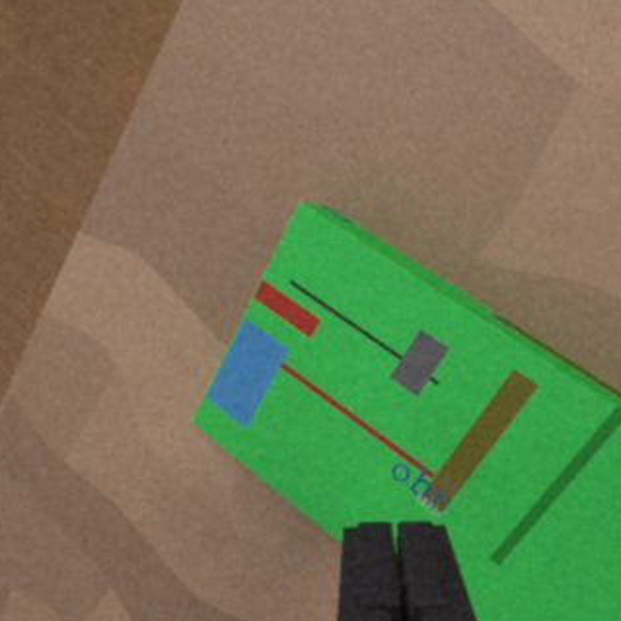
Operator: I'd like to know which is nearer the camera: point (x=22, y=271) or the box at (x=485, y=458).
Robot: the box at (x=485, y=458)
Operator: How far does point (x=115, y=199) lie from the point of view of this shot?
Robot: 301 millimeters
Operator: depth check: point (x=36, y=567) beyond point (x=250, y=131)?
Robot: yes
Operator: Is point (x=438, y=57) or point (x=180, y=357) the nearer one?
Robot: point (x=438, y=57)
